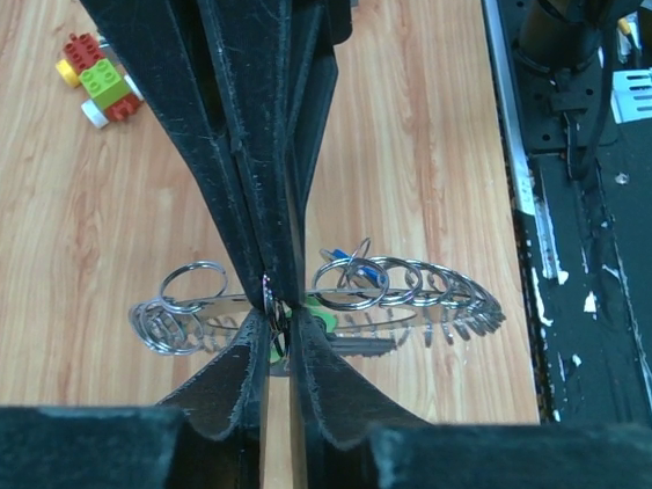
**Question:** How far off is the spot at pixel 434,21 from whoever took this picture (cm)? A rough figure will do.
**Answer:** about 49 cm

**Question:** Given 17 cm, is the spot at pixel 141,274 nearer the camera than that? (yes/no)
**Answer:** no

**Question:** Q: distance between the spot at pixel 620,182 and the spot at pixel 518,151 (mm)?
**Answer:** about 79 mm

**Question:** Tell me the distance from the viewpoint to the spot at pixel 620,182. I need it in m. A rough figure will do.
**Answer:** about 0.41 m

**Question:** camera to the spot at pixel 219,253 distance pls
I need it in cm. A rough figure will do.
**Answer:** about 42 cm

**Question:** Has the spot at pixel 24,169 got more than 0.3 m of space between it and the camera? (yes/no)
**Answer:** yes

